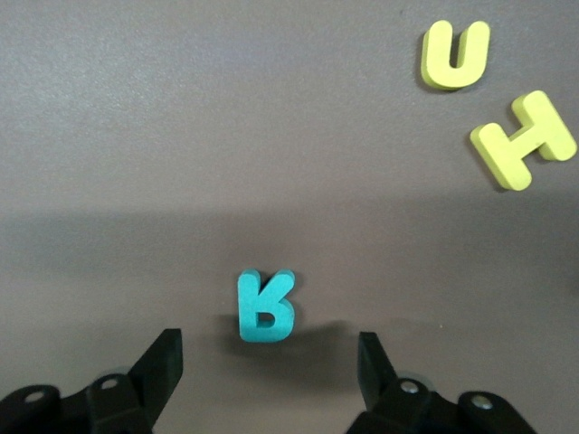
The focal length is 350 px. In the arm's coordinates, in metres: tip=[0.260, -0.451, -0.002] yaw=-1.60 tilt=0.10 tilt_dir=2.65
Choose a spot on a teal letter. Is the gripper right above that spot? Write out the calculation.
Teal letter: at (256, 302)
Spot straight below the gripper: (272, 344)
Offset right in the image ≈ -0.006 m
Offset up in the image ≈ 0.026 m
Image right, in the arm's axes = (cos(yaw), sin(yaw)) = (cos(-1.60), sin(-1.60)) = (-0.029, -1.000)
Image up, in the arm's axes = (-sin(yaw), cos(yaw)) = (1.000, -0.029)
Move = offset right · image right + offset up · image up = -0.006 · (-0.029, -1.000) + 0.026 · (1.000, -0.029) = (0.026, 0.005) m
New position = tip + move = (0.260, -0.451) + (0.026, 0.005) = (0.286, -0.446) m
Length of the move = √(0.026² + 0.005²) = 0.026 m
Lined up (within 0.02 m)? 0.026 ≥ 0.02, so no
